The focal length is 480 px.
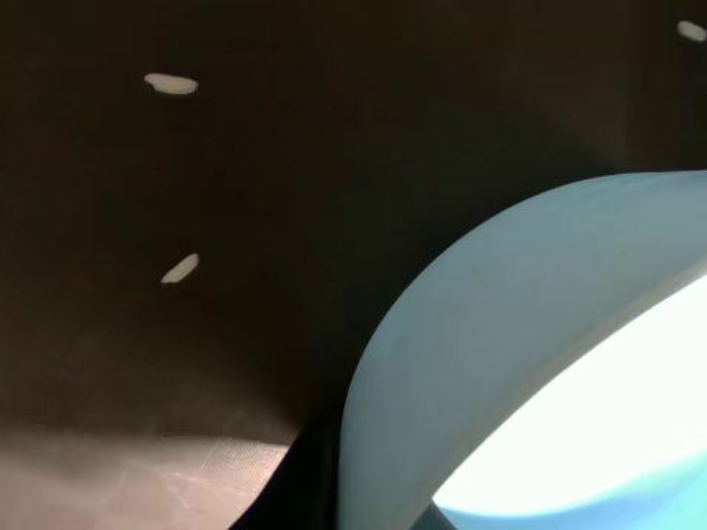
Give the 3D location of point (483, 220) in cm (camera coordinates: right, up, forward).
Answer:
(2.4, 0.8, 8.7)

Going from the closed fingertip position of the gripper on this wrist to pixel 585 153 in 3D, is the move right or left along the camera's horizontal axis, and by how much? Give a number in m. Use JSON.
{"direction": "right", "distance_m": 0.044}

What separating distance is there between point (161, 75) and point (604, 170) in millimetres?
77

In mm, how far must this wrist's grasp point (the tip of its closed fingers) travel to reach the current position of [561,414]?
44

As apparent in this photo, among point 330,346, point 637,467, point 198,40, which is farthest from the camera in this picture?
point 637,467

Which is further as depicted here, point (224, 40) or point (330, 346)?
point (330, 346)

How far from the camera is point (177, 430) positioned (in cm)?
8.5

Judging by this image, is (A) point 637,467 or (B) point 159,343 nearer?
(B) point 159,343

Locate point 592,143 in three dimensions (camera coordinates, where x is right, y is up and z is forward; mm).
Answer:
(43, 22, 87)

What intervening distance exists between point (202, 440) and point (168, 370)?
1.6cm

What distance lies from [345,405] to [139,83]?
0.065 meters

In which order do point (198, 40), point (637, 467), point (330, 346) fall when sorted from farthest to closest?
point (637, 467), point (330, 346), point (198, 40)

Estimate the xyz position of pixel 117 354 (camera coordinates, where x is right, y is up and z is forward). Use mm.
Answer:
(-39, -15, 78)

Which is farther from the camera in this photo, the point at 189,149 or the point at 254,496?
the point at 254,496

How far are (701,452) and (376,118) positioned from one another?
0.107 m

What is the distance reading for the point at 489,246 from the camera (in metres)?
0.078

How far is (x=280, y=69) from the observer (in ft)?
0.224

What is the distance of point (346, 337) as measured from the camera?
87 millimetres

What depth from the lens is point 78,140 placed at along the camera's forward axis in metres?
0.065

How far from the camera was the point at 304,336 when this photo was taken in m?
0.085

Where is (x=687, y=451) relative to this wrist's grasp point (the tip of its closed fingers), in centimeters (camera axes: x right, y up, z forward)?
(7.9, -0.9, 1.4)

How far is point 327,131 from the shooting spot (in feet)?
0.240

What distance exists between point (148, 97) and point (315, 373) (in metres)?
0.053

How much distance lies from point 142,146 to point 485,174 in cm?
5.5

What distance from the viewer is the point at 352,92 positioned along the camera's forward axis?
72 mm

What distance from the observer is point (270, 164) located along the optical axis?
73 millimetres
